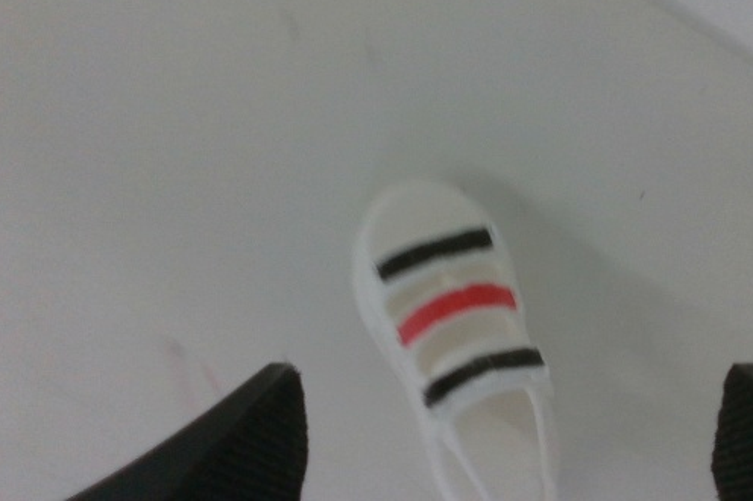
Q1. What's the horizontal offset of the shoe seen at x=453, y=327 from the tool tip in this view (mm)? Answer in a sentence.
A1. Measured left/right from the fingertips, the shoe seen at x=453, y=327 sits 14 mm to the left.

Q2. how much further does the gripper need to advance to be level with the shoe seen at x=453, y=327
[mm] Answer in a sentence.
A2. The approach depth from the fingertips to the shoe seen at x=453, y=327 is about 96 mm.

